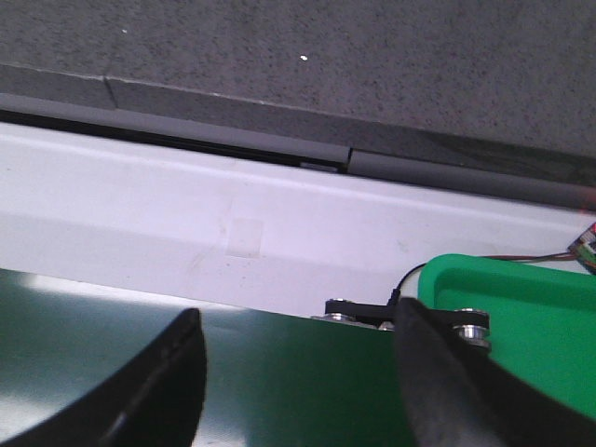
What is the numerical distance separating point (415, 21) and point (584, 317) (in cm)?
31.7

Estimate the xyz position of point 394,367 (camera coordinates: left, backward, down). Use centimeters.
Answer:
(-6.8, -31.4, 10.5)

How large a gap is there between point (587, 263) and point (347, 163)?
241 millimetres

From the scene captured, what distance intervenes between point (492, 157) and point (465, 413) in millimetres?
373

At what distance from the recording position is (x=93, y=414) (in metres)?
0.07

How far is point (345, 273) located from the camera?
417 mm

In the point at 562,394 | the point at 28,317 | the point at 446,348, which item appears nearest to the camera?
the point at 446,348

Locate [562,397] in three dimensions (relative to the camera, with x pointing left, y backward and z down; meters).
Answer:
(-0.218, -0.378, 0.151)

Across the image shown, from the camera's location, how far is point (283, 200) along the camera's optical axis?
0.46 m

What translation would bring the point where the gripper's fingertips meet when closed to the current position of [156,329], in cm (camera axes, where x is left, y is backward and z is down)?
(9.8, -19.9, 4.8)

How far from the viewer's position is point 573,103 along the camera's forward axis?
0.42 metres

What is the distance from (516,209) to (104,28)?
0.43m

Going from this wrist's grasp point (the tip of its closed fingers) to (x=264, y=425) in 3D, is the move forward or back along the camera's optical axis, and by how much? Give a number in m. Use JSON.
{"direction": "forward", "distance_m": 0.175}

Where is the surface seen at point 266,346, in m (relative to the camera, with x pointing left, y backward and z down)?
(0.019, -0.315, 0.092)

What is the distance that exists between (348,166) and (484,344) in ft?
0.72

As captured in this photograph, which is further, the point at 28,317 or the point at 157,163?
the point at 157,163

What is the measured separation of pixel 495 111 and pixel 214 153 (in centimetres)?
27.3

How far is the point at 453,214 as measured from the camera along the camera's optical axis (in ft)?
1.50

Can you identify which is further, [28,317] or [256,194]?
[256,194]

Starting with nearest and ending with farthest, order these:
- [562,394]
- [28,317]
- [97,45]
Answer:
[28,317] < [562,394] < [97,45]

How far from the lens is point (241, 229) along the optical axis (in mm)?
435

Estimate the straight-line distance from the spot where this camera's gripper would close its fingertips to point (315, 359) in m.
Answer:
0.21

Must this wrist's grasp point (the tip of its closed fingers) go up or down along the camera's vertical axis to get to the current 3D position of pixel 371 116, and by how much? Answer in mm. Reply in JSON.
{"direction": "up", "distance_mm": 114}

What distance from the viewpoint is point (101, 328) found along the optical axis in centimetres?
31.4

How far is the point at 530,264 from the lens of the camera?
0.43 metres

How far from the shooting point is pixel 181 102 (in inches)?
16.00

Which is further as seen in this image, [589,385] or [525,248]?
[525,248]
